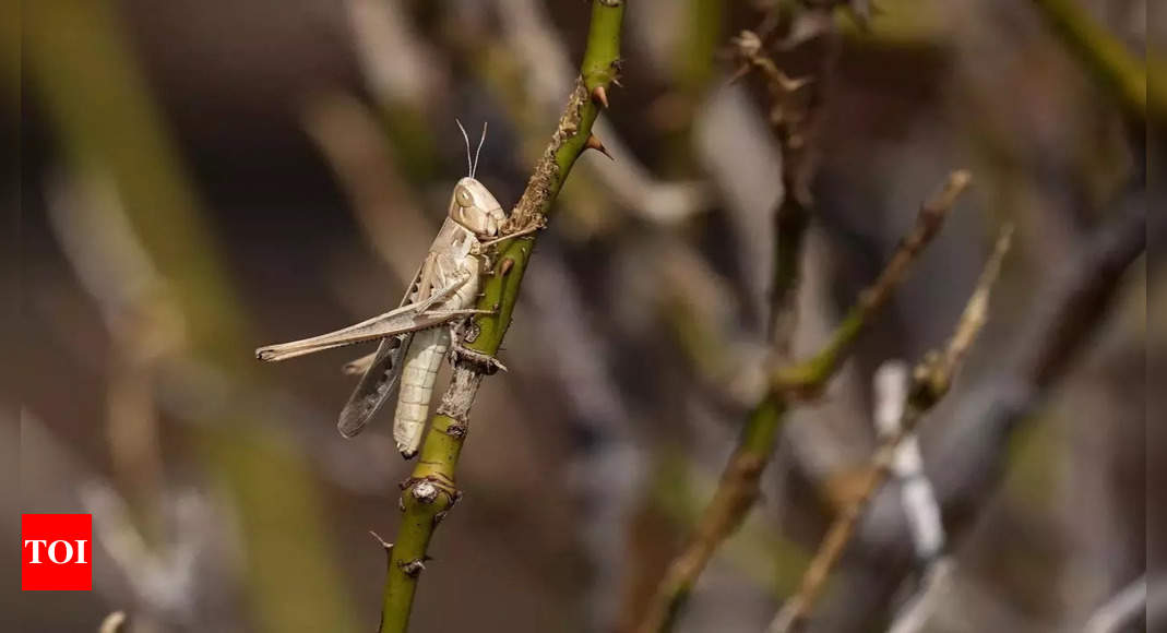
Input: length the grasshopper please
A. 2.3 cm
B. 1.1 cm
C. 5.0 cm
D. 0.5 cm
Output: C. 5.0 cm
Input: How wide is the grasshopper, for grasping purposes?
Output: 1.0 cm.
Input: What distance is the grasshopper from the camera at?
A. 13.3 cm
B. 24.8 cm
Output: B. 24.8 cm
